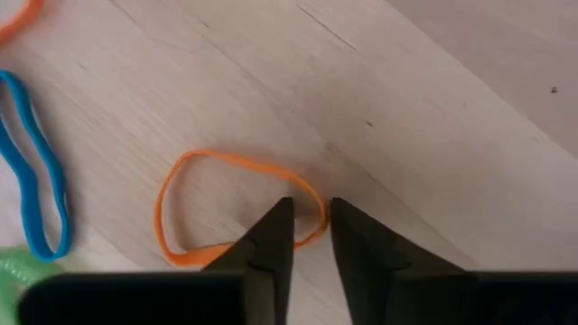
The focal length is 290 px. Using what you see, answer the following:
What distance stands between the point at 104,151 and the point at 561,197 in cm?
15.3

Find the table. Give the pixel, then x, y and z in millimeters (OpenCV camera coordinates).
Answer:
(452,107), at (50, -16, 88)

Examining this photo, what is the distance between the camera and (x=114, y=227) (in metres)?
0.114

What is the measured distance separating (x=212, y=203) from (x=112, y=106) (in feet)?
0.163

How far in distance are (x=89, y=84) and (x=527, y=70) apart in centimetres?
14.1

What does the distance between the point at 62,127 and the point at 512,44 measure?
0.499 feet

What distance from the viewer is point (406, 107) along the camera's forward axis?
90mm

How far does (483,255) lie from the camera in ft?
0.312

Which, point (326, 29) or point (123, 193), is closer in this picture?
point (326, 29)

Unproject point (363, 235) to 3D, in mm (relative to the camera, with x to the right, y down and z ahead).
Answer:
(19, 19, 75)

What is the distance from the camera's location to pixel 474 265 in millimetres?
96

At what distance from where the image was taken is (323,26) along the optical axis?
0.294 ft

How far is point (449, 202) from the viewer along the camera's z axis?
0.094 metres

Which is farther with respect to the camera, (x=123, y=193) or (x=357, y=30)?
(x=123, y=193)

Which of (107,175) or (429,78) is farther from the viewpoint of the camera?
(107,175)

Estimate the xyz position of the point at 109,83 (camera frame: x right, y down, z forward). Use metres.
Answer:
(-0.063, -0.027, 0.103)

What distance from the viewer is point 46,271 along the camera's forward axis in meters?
0.121

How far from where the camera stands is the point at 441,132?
0.090 meters

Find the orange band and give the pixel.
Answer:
(181,181)
